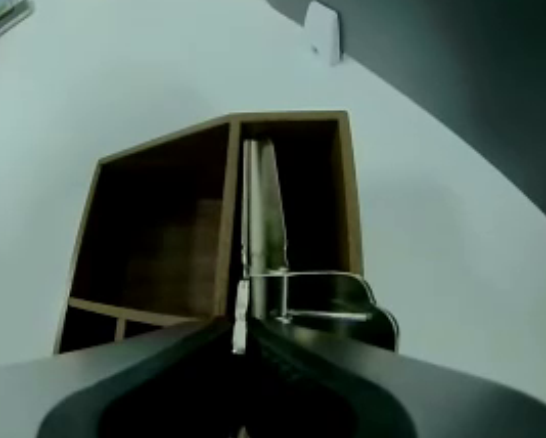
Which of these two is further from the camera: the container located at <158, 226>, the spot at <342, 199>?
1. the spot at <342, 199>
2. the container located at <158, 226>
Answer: 2
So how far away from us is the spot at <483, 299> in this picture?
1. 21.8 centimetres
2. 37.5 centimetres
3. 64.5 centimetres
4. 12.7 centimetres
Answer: 1
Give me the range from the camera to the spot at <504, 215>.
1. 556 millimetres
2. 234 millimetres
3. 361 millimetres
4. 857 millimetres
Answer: 2
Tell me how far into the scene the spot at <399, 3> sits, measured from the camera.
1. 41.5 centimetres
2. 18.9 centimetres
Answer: 2
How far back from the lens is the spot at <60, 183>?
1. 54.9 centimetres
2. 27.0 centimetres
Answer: 2
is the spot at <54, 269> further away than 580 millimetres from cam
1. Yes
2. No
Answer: 2
